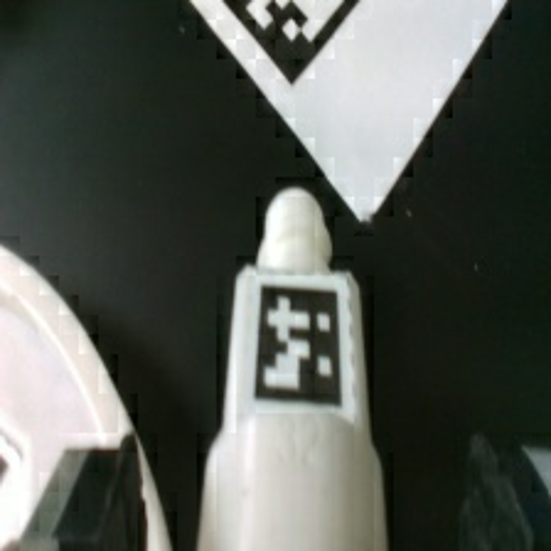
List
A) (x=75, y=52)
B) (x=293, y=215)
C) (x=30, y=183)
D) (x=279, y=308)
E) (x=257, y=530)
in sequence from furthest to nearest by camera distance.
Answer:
(x=75, y=52) → (x=30, y=183) → (x=293, y=215) → (x=279, y=308) → (x=257, y=530)

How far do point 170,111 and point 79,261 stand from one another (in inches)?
1.97

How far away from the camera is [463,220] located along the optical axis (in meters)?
0.15

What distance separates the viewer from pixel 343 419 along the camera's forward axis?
0.263 ft

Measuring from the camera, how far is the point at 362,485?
3.04 inches

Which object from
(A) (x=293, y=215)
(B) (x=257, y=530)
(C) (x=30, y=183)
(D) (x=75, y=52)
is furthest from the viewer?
(D) (x=75, y=52)

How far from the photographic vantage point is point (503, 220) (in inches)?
5.77

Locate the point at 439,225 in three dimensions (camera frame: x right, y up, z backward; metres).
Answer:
(0.060, 0.010, -0.146)

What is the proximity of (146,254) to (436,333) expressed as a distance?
4.04 inches

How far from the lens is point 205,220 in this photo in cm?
14.5

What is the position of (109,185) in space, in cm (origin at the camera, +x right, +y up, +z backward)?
(-6.5, 1.8, -15.0)

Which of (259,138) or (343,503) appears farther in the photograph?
(259,138)

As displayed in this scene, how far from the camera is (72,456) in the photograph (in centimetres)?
7.6

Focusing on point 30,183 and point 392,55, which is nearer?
point 30,183

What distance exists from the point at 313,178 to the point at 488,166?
70 mm

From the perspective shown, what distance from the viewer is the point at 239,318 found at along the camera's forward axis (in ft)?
0.31

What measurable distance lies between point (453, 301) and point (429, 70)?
66 millimetres

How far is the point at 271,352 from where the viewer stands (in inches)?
3.50

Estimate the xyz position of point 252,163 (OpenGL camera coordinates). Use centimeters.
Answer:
(-1.1, 2.4, -15.4)

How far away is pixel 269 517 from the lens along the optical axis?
0.236ft

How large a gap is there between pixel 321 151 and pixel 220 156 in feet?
0.13

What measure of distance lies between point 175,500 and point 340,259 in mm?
71

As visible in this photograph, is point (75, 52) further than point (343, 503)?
Yes
